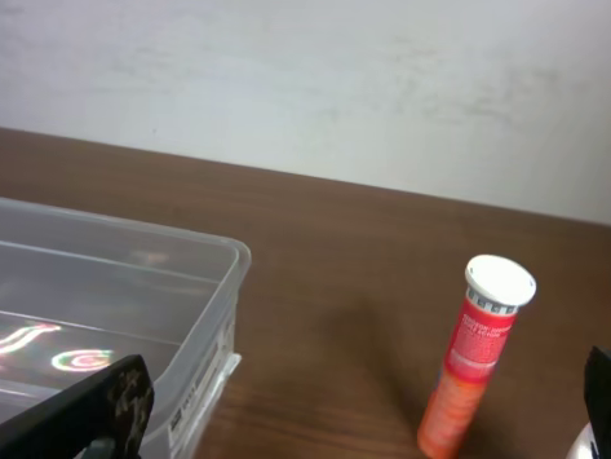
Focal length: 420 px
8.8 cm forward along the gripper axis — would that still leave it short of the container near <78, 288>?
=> Yes
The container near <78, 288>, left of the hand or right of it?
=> Left
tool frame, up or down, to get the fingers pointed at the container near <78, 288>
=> Down
